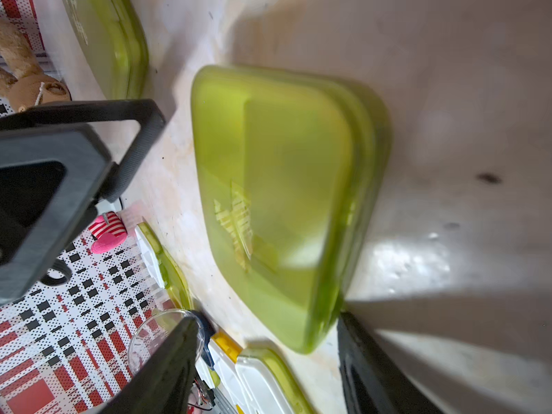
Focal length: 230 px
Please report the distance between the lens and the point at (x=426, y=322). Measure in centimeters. The depth of the point at (x=426, y=322) is 7.3 cm.
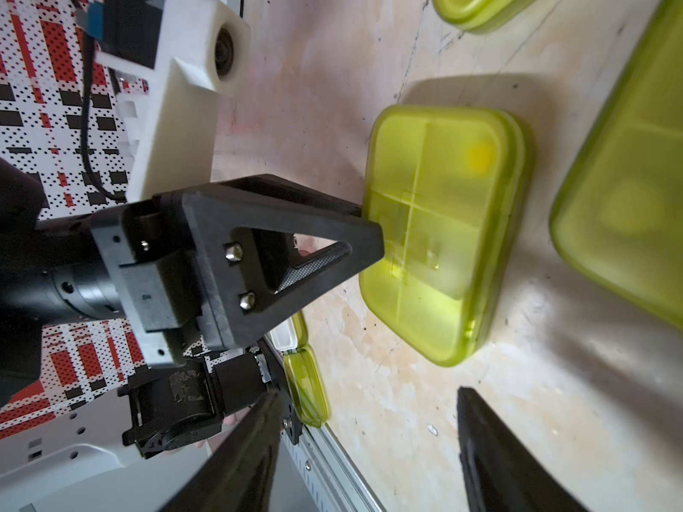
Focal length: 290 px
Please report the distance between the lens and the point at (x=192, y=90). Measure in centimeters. The depth of the point at (x=192, y=90) is 13.0 cm.
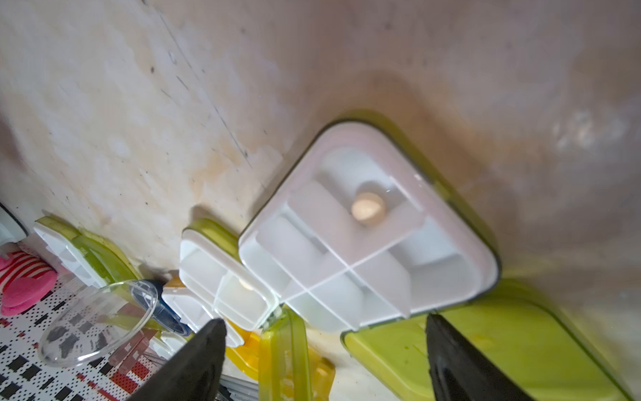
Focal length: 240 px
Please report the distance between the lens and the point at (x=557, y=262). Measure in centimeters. The depth of the point at (x=557, y=262) is 7.5 cm.
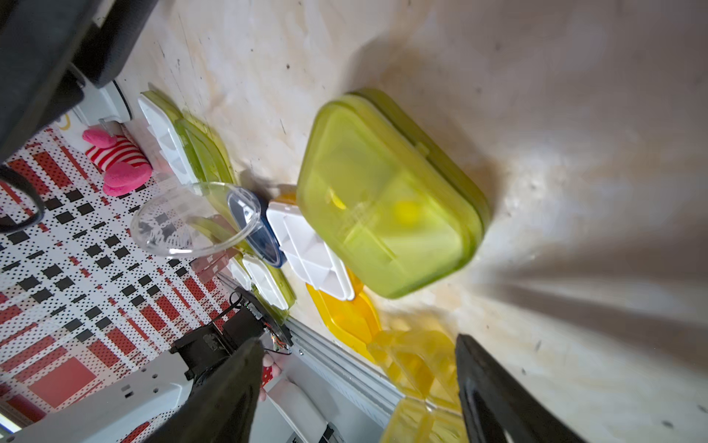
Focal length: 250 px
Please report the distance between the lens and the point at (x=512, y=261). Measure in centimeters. The depth of the point at (x=512, y=261) is 9.0 cm.
